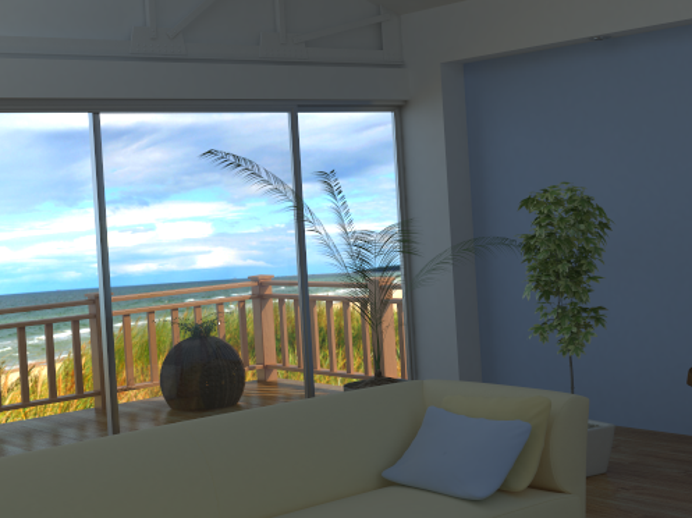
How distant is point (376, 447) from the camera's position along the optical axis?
459cm

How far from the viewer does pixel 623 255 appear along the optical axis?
6.92m

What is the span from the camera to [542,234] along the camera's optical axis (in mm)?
5727

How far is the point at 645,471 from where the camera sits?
593 centimetres

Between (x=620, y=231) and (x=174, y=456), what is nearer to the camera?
(x=174, y=456)

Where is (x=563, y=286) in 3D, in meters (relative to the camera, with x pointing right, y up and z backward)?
(1.01, -0.13, -5.73)

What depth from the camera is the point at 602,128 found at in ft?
22.8

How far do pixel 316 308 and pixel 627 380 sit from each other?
6.29 feet

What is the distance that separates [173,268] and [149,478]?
9.76 feet

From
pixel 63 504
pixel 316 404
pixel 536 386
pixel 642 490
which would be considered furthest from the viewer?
pixel 536 386

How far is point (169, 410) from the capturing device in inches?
272

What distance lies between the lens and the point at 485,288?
781 centimetres

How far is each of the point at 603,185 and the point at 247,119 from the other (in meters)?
2.10

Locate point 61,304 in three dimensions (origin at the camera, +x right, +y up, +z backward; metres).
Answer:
(-1.48, -0.23, -6.50)

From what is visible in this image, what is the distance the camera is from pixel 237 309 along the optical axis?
7182 millimetres

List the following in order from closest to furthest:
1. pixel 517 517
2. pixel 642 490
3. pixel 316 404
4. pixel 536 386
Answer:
pixel 517 517 → pixel 316 404 → pixel 642 490 → pixel 536 386

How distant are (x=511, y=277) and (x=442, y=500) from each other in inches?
141

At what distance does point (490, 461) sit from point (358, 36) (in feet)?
13.7

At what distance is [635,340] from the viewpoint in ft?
22.7

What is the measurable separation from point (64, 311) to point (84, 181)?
69 centimetres

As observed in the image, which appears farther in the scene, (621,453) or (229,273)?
(229,273)

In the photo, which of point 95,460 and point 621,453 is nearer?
point 95,460

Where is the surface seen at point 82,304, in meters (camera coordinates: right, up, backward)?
(-1.39, -0.24, -6.58)
